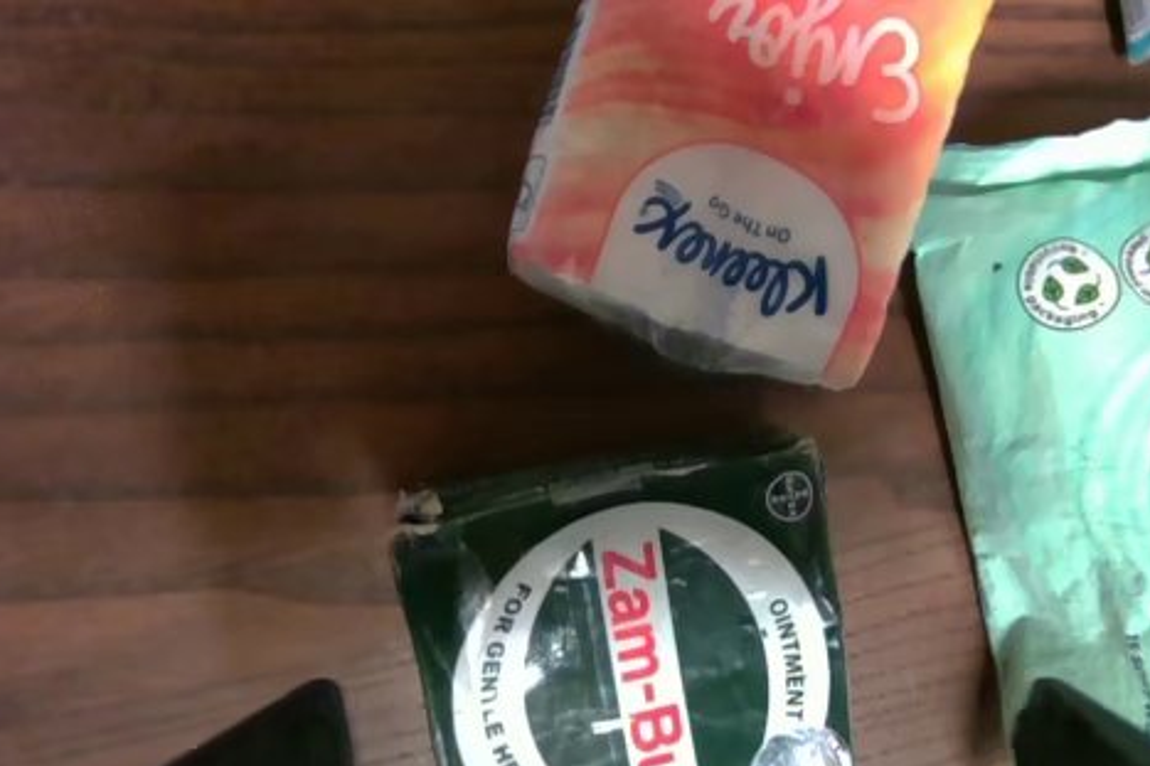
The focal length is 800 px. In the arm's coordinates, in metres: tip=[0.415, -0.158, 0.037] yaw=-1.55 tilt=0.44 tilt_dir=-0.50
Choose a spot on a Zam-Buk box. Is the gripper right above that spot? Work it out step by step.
Zam-Buk box: at (619, 666)
Where the gripper would land: (638, 670)
Offset right in the image ≈ -0.003 m
Offset up in the image ≈ 0.001 m
Image right, in the arm's axes = (cos(yaw), sin(yaw)) = (cos(-1.55), sin(-1.55)) = (0.021, -1.000)
Image up, in the arm's axes = (-sin(yaw), cos(yaw)) = (1.000, 0.021)
Move = offset right × image right + offset up × image up = -0.003 × (0.021, -1.000) + 0.001 × (1.000, 0.021) = (0.001, 0.003) m
Target = tip + move = (0.415, -0.158) + (0.001, 0.003) = (0.416, -0.155) m
Distance to move = √(0.001² + 0.003²) = 0.003 m
Lined up (within 0.02 m)? 0.003 < 0.02, so yes
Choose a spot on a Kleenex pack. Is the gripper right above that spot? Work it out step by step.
Kleenex pack: at (742, 171)
Where the gripper would land: (638, 670)
Offset right in the image ≈ 0.011 m
Offset up in the image ≈ 0.069 m
Image right, in the arm's axes = (cos(yaw), sin(yaw)) = (cos(-1.55), sin(-1.55)) = (0.021, -1.000)
Image up, in the arm's axes = (-sin(yaw), cos(yaw)) = (1.000, 0.021)
Move = offset right × image right + offset up × image up = 0.011 × (0.021, -1.000) + 0.069 × (1.000, 0.021) = (0.069, -0.010) m
Target = tip + move = (0.415, -0.158) + (0.069, -0.010) = (0.484, -0.168) m
Distance to move = √(0.069² + (-0.010)²) = 0.070 m
Lined up (within 0.02 m)? 0.070 ≥ 0.02, so no
